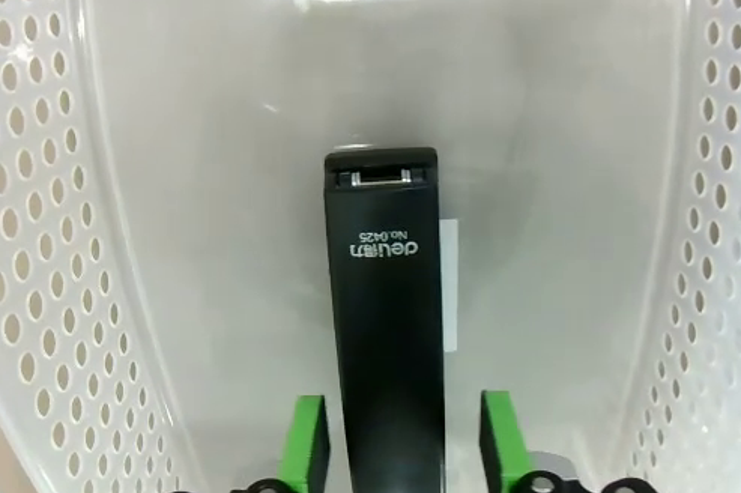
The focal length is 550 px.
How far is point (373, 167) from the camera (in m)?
0.130
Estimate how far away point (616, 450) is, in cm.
21.7
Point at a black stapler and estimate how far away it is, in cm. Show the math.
Pixel: (387, 350)
Edge pixels: (337, 350), (442, 345)
Span in the image = √((442 − 337)² + (350 − 345)²) = 105 px
Physical span ≈ 2.6 cm
Distance from the camera = focal length × physical span ÷ span in the image = 550 × 2.6 ÷ 105 = 13.6 cm
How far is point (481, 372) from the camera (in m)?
0.195
